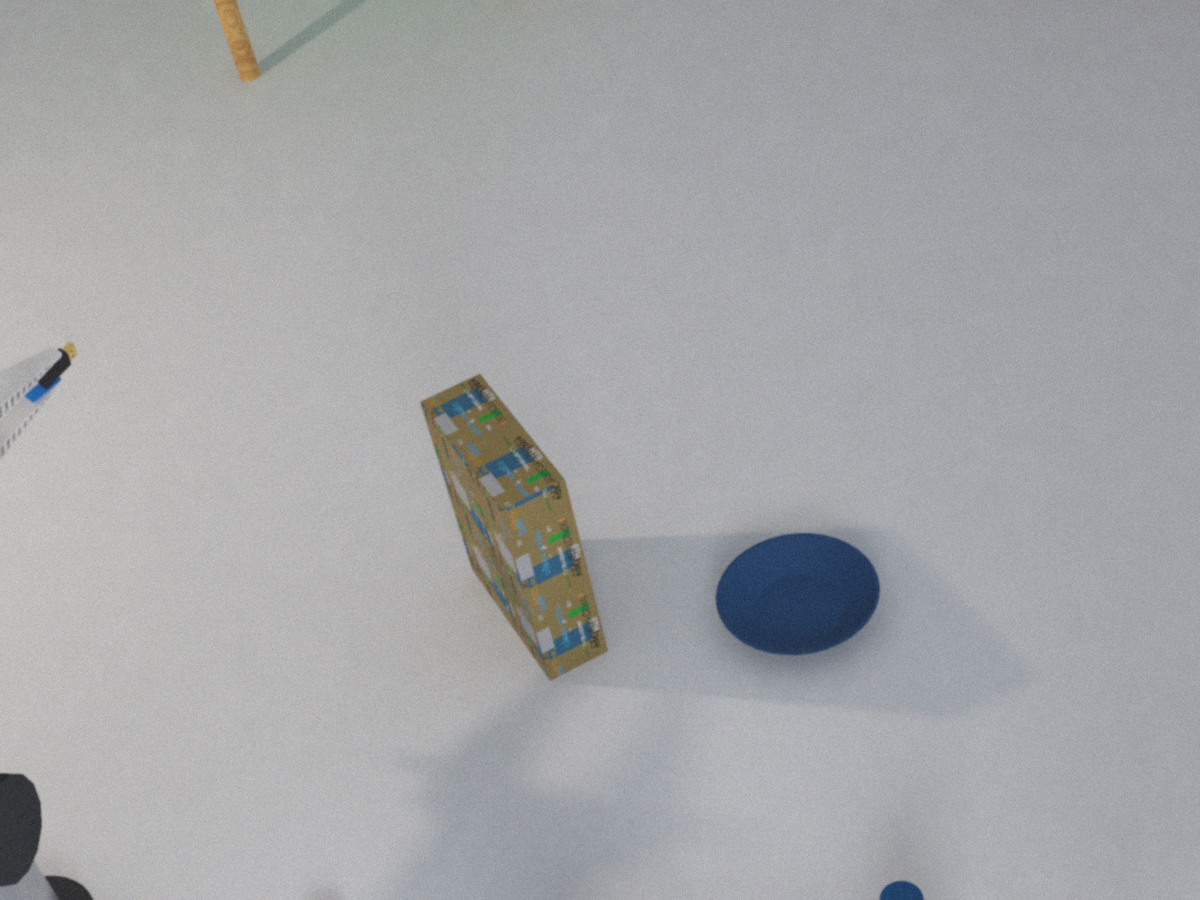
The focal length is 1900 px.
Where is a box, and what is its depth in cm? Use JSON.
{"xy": [516, 525], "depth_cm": 153.2}
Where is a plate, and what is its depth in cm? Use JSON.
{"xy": [797, 594], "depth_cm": 167.8}
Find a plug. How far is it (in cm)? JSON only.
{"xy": [59, 365], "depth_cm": 155.3}
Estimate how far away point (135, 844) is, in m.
1.604
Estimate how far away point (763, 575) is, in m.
1.695
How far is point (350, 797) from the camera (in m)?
1.602
